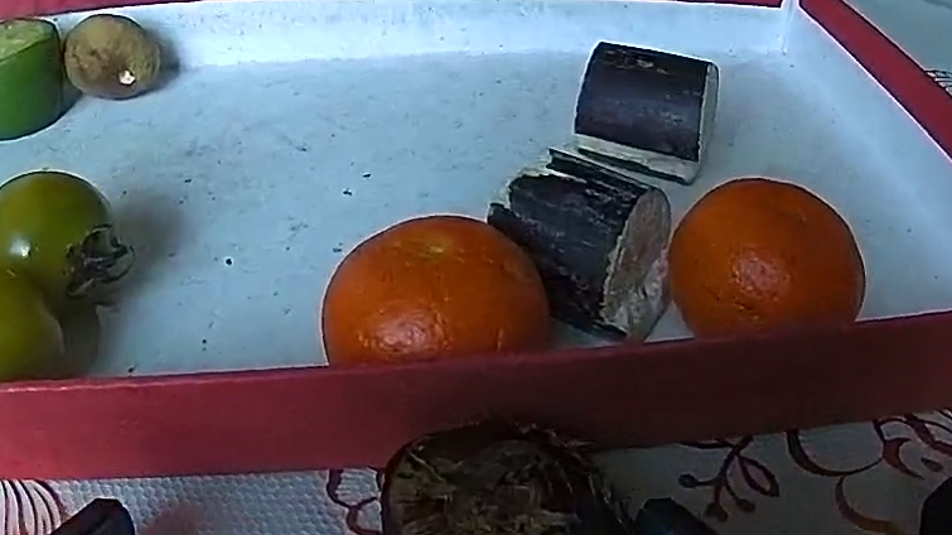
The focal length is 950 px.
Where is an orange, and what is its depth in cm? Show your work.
Position in the image: (433, 287)
Endpoints: (325, 295), (539, 278)
Size in pixels = √((539 − 325)² + (295 − 278)²) = 215 px
True size ≈ 4.0 cm
Depth = focal length × true size / size in pixels = 950 × 4.0 / 215 = 17.7 cm
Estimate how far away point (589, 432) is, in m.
0.172
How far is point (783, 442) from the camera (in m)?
0.181
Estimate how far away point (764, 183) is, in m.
0.188
